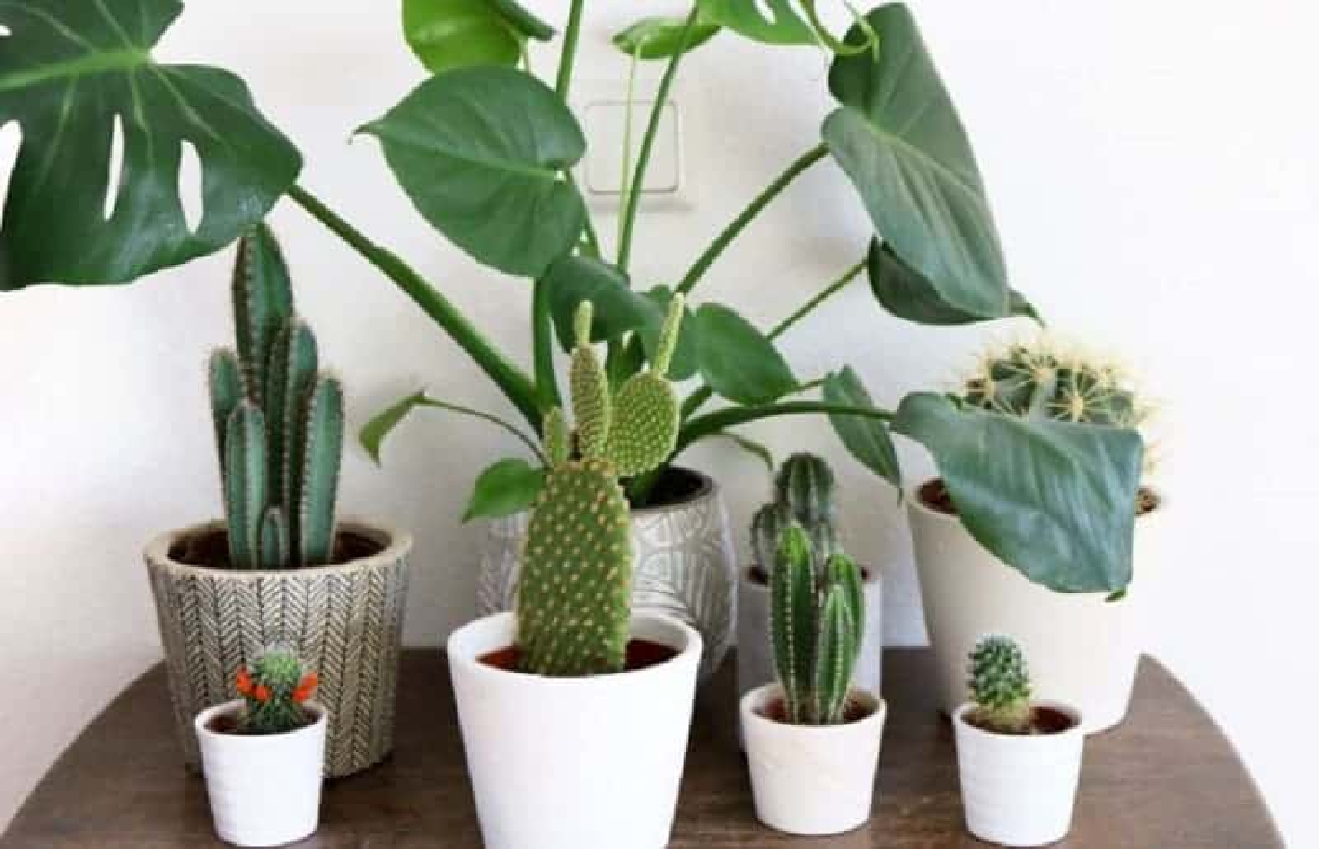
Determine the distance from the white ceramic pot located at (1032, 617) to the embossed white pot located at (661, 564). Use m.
0.2 metres
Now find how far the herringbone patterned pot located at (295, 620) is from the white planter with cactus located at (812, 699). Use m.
0.3 metres
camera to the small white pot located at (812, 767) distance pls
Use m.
1.4 metres
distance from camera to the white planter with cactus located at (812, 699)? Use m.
1.4 metres
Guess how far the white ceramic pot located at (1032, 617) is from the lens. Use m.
1.5 metres
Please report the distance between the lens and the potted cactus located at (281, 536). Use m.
1.5 metres
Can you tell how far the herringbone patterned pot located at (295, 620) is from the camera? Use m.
1.5 metres
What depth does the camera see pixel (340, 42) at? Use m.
1.7 metres
